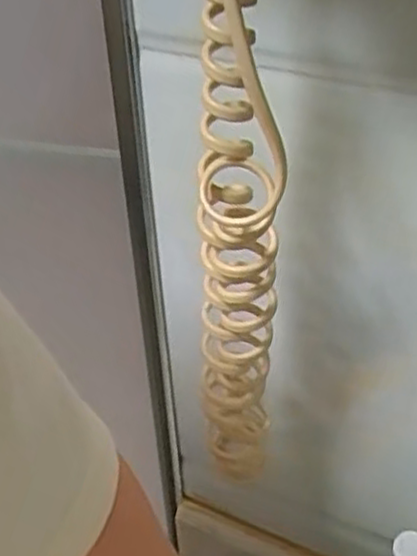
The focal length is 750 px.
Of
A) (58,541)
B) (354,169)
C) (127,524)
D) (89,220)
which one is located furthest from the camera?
(89,220)

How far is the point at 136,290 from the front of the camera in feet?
2.006

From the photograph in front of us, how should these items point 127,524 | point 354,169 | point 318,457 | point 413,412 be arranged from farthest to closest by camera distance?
point 318,457 > point 413,412 > point 354,169 > point 127,524

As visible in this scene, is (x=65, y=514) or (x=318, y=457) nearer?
(x=65, y=514)

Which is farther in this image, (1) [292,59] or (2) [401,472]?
(2) [401,472]

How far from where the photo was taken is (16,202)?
23.01 inches

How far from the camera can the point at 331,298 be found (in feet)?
1.225

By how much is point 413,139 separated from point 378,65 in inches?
1.34

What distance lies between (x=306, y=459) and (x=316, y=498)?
34 millimetres

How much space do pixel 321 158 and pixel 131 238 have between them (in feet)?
0.936

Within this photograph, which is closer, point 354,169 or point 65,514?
point 65,514

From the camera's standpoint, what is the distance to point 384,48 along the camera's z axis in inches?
11.12

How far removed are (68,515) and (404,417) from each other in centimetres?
21.4

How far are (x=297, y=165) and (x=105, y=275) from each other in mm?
301

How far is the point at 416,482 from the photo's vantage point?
0.423m

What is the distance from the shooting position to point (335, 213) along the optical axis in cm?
33.9

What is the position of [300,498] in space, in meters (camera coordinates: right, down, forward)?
(0.059, 0.141, 0.483)

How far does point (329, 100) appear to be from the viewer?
30.9 cm

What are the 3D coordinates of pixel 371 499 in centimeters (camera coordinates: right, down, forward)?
(9.7, 13.1, 44.6)

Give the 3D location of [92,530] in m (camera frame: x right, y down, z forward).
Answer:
(-0.040, 0.086, 0.258)

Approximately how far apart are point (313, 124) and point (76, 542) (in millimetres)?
189

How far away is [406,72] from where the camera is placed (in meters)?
0.288

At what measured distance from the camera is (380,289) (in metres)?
0.353
